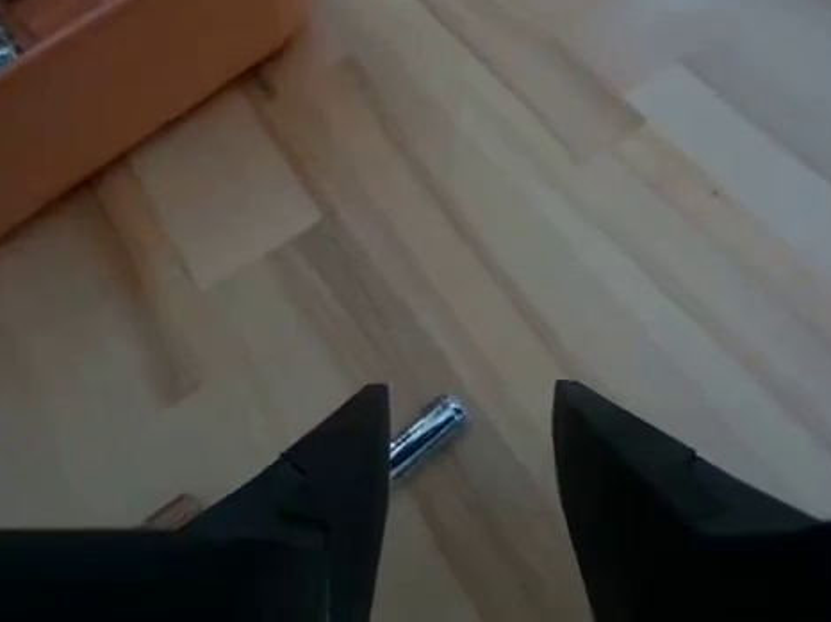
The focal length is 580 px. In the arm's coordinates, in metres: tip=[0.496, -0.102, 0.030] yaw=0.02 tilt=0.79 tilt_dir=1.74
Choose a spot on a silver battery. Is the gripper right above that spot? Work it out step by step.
Silver battery: at (436, 428)
Going straight down, the gripper lands at: (465, 439)
Error right in the image ≈ -0.007 m
Error up in the image ≈ 0.002 m
Image right, in the arm's axes = (cos(yaw), sin(yaw)) = (cos(0.02), sin(0.02)) = (1.000, 0.020)
Image up, in the arm's axes = (-sin(yaw), cos(yaw)) = (-0.020, 1.000)
Move = error right * image right + error up * image up = -0.007 * (1.000, 0.020) + 0.002 * (-0.020, 1.000) = (-0.007, 0.002) m
New position = tip + move = (0.496, -0.102) + (-0.007, 0.002) = (0.489, -0.100) m
Distance to move = sqrt((-0.007)^2 + 0.002^2) = 0.007 m
Lined up (within 0.02 m)? 0.007 < 0.02, so yes
